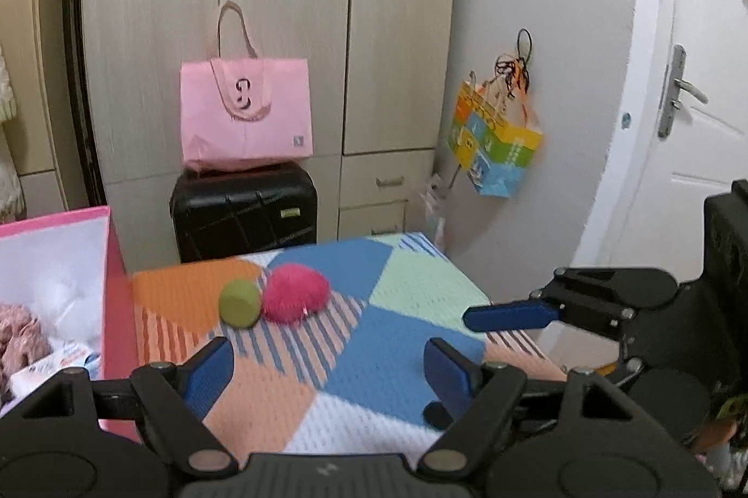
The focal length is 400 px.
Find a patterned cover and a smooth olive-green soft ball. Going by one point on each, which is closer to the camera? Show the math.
Patterned cover: pixel (334, 383), depth ≈ 31.3 cm
Smooth olive-green soft ball: pixel (241, 295), depth ≈ 34.5 cm
Compare the depths: 31.3 < 34.5
Closer: patterned cover
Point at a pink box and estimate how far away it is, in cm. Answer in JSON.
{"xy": [7, 261], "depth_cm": 29.2}
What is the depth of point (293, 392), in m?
0.304
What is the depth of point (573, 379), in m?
0.081
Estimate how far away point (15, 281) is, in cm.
30.4
